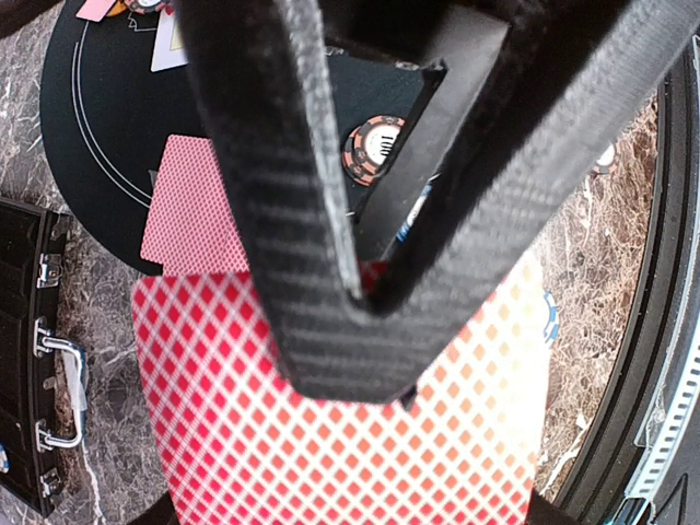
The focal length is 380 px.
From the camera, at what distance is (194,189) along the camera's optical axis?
23.0cm

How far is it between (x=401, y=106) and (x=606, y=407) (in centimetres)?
27.5

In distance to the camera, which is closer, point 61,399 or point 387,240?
point 387,240

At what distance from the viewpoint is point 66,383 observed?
0.833ft

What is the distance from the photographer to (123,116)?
0.245 metres

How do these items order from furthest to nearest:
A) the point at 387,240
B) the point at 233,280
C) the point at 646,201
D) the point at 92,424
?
1. the point at 92,424
2. the point at 646,201
3. the point at 387,240
4. the point at 233,280

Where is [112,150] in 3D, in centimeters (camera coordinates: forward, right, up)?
(24.5, -17.7, 8.8)

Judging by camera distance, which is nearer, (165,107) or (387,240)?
(387,240)

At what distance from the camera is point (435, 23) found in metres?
0.079

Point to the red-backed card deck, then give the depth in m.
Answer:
(328, 470), 0.049 m

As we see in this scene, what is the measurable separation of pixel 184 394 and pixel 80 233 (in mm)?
276

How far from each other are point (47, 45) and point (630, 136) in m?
0.539

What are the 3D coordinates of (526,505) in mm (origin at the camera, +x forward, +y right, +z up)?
(49, 32, -41)

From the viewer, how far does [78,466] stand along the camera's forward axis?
0.839 feet

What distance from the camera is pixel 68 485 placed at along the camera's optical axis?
0.257 metres

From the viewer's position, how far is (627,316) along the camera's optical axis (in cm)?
22.8

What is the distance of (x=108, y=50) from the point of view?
0.245 meters

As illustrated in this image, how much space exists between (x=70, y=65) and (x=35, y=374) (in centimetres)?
27.3
